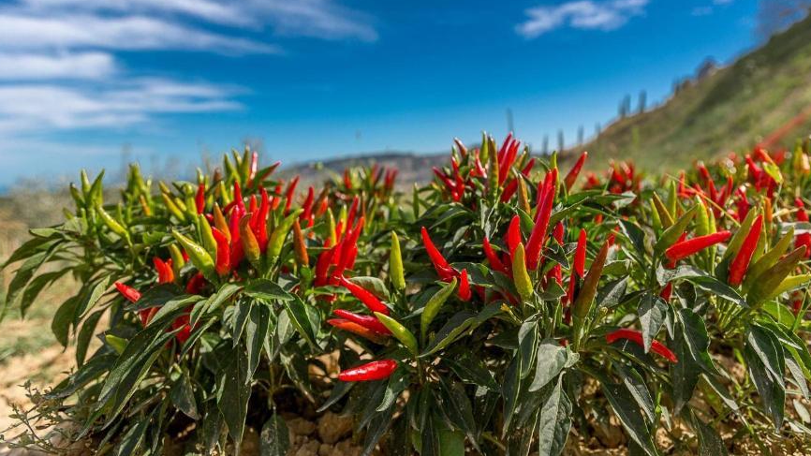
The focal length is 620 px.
What size is the green chili pepper located at column 395, row 264 along its longest edge?
Options: 73 millimetres | 127 millimetres | 42 millimetres
42 millimetres
How wide is the ripening chili pepper located at column 541, row 220, so I know how far to open the claw? (Unit: millimetres)
10 millimetres
I need the length of the ripening chili pepper located at column 541, row 220.
Options: 32 millimetres | 307 millimetres | 67 millimetres | 144 millimetres
67 millimetres
